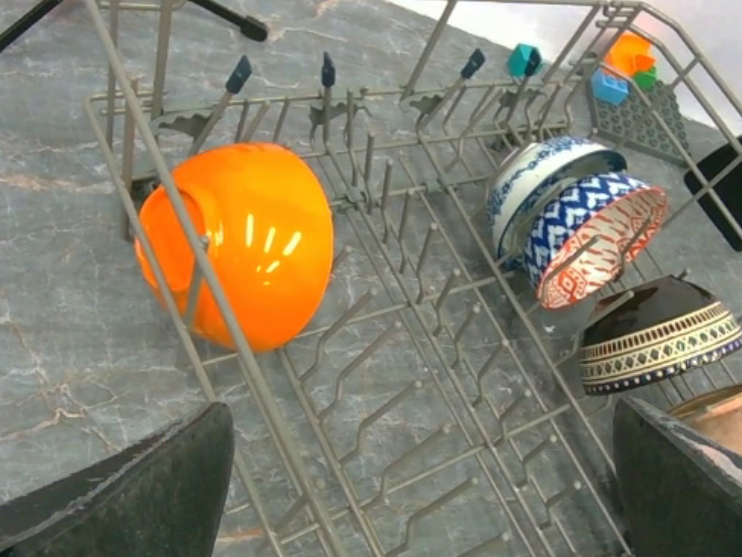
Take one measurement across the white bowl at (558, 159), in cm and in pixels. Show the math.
Actual span ~ 9.3 cm
Edge pixels: (492, 233), (591, 141)
Apparent span = sqrt((591 - 492)**2 + (233 - 141)**2) = 135 px
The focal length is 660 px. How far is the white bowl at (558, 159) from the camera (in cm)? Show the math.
Distance = focal length * actual span / apparent span = 660 * 9.3 / 135 = 45.5 cm
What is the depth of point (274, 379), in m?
0.43
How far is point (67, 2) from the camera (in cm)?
50.2
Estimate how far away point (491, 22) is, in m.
0.71
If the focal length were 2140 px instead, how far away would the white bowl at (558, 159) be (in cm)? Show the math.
Distance = focal length * actual span / apparent span = 2140 * 9.3 / 135 = 147.4 cm
